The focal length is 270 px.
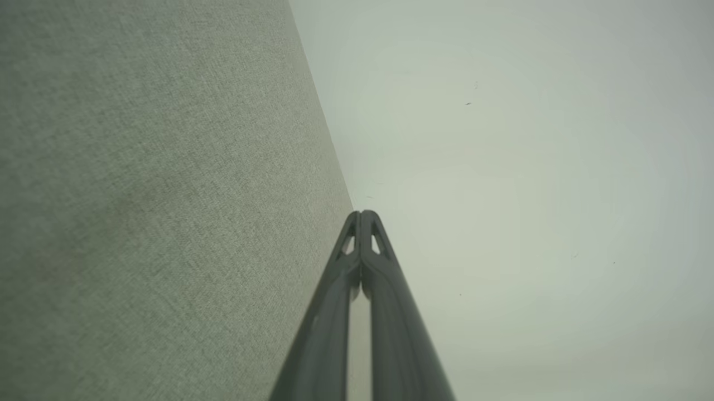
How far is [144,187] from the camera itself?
13.8 cm

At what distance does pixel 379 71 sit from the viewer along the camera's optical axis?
1.494ft

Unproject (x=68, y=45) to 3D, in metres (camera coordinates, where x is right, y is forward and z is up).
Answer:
(-0.128, 0.110, 0.074)

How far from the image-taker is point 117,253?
0.124 m

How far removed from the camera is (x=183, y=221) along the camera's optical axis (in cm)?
15.8

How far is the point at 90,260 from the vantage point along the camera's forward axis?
0.113 m

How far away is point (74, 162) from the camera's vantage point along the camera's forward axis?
109 millimetres

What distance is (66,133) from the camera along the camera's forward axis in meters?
0.107

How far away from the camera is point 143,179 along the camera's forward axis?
138 mm

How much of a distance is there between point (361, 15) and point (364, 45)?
0.044 metres

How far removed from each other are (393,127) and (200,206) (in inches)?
15.59

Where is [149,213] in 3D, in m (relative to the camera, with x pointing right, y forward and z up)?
(-0.110, 0.140, 0.000)

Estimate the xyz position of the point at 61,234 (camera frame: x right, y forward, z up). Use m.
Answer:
(-0.121, 0.103, -0.009)

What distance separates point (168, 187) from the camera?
0.150m
